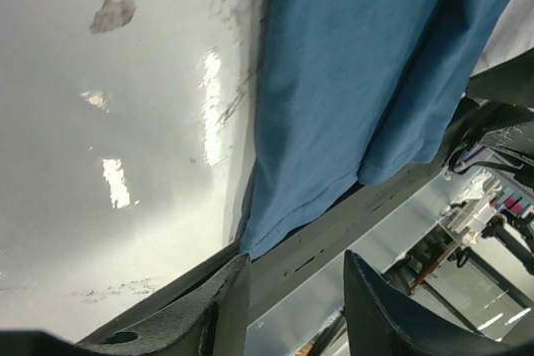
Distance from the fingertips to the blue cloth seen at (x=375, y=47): 9.7 centimeters.
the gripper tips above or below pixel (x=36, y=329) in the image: Above.
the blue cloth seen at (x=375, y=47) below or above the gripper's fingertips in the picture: Above.
